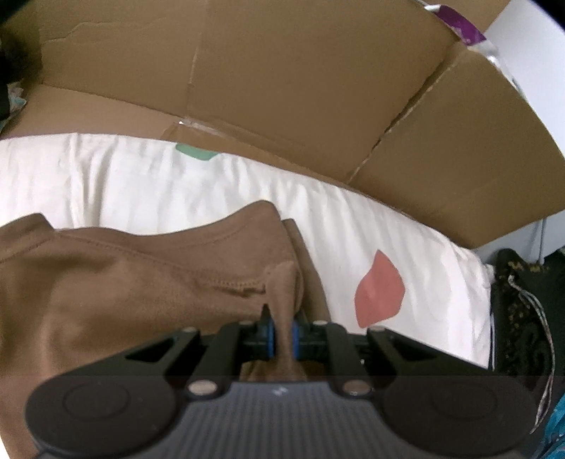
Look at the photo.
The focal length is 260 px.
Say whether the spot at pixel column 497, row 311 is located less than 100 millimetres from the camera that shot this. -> No
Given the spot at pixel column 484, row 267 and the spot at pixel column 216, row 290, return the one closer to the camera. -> The spot at pixel column 216, row 290
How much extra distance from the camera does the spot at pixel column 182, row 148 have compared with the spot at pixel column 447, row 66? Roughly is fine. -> ~100 millimetres
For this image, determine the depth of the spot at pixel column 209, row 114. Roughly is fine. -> ~219 millimetres
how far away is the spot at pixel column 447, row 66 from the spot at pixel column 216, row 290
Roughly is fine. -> ~212 millimetres
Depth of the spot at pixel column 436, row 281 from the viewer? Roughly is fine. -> ~245 millimetres
